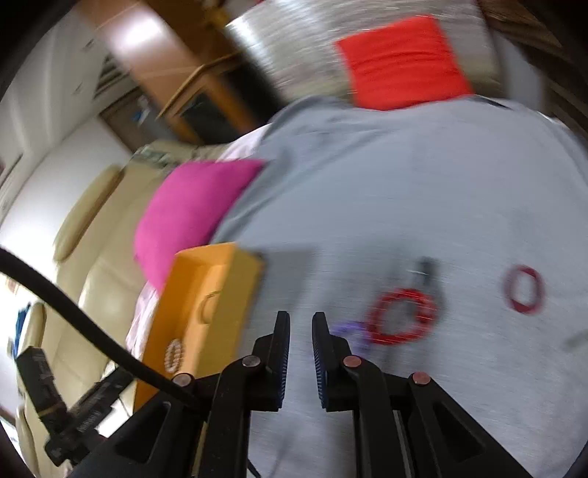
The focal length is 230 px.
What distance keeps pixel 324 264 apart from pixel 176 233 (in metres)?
0.341

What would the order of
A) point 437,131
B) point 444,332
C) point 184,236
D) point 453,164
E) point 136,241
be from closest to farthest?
point 444,332, point 453,164, point 437,131, point 184,236, point 136,241

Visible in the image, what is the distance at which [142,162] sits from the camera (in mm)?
815

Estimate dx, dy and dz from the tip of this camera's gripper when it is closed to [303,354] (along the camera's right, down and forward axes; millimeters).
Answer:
(6, 69, 106)

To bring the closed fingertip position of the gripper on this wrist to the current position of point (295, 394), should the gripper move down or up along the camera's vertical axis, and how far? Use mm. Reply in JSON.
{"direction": "down", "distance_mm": 108}

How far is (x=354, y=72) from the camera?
57.7 cm

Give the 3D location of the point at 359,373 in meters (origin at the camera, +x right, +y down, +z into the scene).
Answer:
(0.022, 0.041, 0.071)

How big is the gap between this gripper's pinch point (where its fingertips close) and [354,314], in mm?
120

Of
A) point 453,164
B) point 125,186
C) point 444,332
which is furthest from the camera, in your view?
point 125,186

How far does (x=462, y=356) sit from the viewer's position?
14.4 cm

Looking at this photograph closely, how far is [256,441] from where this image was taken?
19.4 centimetres

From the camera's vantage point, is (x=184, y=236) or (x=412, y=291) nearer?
(x=412, y=291)

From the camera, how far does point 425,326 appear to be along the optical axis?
0.587ft

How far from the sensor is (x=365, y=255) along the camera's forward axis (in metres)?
0.266

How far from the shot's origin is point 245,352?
27.6 cm

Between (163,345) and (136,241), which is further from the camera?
(136,241)

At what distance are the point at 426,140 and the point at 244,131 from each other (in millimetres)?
805

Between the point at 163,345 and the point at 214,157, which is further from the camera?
the point at 214,157

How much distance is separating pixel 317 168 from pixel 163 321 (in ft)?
1.455

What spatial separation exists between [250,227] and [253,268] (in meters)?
0.159

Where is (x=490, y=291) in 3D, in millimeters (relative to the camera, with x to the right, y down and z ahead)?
(185, 31, 157)

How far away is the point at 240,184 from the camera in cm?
49.3

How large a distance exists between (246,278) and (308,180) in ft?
0.824

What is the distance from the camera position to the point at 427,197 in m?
0.261

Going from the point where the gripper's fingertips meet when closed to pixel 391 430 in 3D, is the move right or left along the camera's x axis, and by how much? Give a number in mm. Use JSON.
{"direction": "right", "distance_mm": 24}

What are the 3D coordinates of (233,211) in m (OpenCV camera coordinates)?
(-0.140, -0.104, 0.477)

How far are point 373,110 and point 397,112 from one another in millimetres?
104
